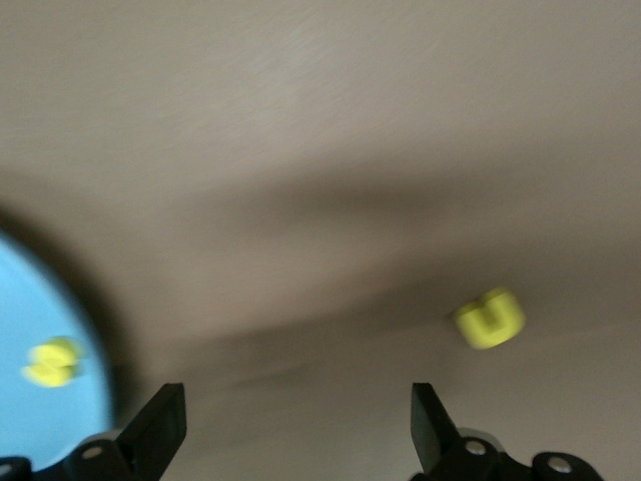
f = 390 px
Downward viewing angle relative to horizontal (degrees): 76
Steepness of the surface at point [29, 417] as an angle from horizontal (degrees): 4
